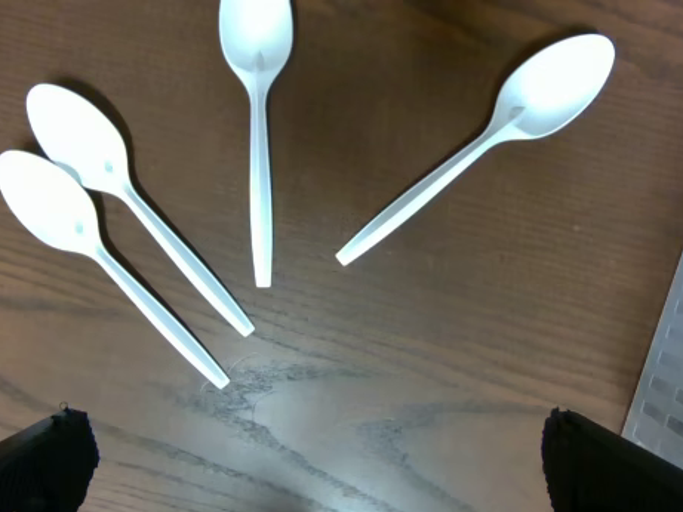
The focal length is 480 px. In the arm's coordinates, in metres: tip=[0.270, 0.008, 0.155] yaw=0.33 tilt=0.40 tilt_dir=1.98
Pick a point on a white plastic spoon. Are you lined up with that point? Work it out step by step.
White plastic spoon: at (79, 138)
Where the gripper would land: (319, 310)
Offset right in the image ~ -0.127 m
Offset up in the image ~ 0.090 m
Image right, in the arm's axes = (cos(yaw), sin(yaw)) = (cos(0.33), sin(0.33)) = (0.946, 0.324)
Image up, in the arm's axes = (-sin(yaw), cos(yaw)) = (-0.324, 0.946)
Move = offset right * image right + offset up * image up = -0.127 * (0.946, 0.324) + 0.090 * (-0.324, 0.946) = (-0.149, 0.044) m
New position = tip + move = (0.270, 0.008) + (-0.149, 0.044) = (0.121, 0.052) m
Distance to move = sqrt((-0.149)**2 + 0.044**2) = 0.155 m
Lined up (within 0.02 m)? 0.155 >= 0.02, so no
